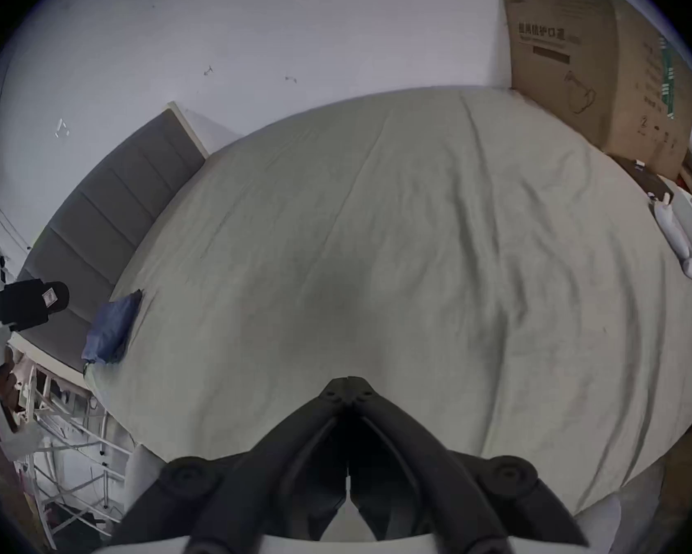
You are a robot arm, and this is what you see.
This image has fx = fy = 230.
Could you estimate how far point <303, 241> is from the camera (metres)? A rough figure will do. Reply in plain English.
In camera coordinates, point <303, 241> has a depth of 0.33 metres.
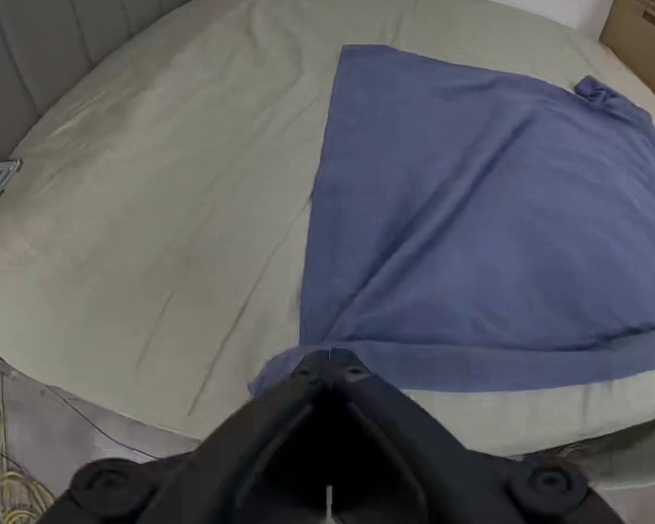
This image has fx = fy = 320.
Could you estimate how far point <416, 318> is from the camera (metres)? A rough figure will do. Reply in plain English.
In camera coordinates, point <416, 318> has a depth of 0.21 metres.
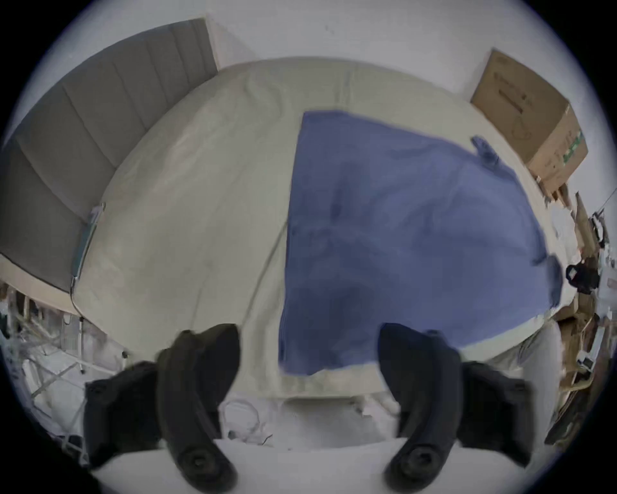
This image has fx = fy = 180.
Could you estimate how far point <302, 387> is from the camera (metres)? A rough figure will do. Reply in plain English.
In camera coordinates, point <302, 387> has a depth of 0.14 metres.
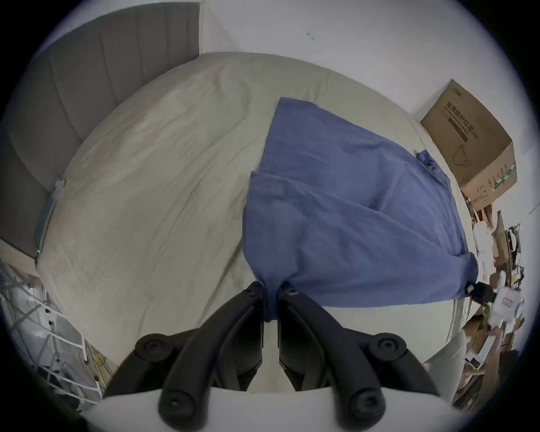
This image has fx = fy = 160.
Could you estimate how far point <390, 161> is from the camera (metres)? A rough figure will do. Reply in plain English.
In camera coordinates, point <390, 161> has a depth of 0.25 metres.
